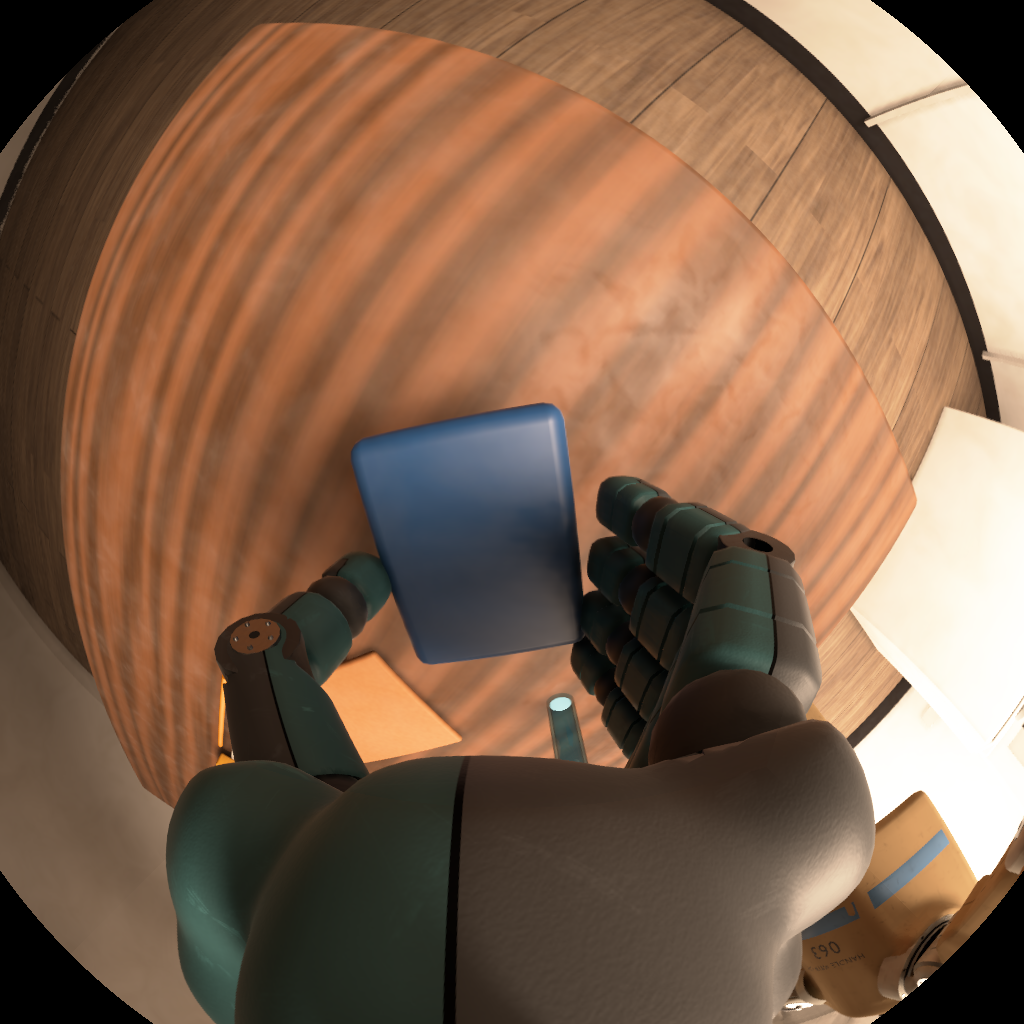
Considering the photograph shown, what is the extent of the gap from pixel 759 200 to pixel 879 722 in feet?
13.440

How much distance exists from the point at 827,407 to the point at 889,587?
173.7 centimetres

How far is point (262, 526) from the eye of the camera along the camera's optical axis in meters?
0.241

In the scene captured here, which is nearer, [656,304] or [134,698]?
[656,304]

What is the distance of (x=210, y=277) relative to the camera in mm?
170

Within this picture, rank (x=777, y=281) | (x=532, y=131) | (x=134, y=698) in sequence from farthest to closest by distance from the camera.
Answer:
(x=134, y=698)
(x=777, y=281)
(x=532, y=131)

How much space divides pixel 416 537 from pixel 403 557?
0.46 inches

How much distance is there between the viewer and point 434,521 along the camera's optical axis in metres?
0.152

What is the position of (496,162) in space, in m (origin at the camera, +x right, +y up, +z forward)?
(-0.010, 0.216, 0.161)

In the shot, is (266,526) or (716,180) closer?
(266,526)

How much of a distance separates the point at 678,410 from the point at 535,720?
0.301 metres

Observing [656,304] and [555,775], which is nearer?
[555,775]

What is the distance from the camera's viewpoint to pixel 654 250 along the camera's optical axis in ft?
0.611

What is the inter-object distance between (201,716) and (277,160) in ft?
2.018

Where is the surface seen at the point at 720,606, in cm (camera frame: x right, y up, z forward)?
(4.0, -1.8, 6.3)

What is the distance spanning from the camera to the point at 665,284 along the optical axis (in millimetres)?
195

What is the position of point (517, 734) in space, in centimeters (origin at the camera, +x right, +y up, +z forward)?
(0.6, -22.5, 33.6)

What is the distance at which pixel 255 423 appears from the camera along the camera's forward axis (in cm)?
21.4

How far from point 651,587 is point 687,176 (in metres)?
0.267

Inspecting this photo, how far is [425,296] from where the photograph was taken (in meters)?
0.194

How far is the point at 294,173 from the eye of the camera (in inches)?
5.88

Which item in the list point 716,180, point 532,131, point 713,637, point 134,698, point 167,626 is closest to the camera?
point 713,637

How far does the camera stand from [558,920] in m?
0.014
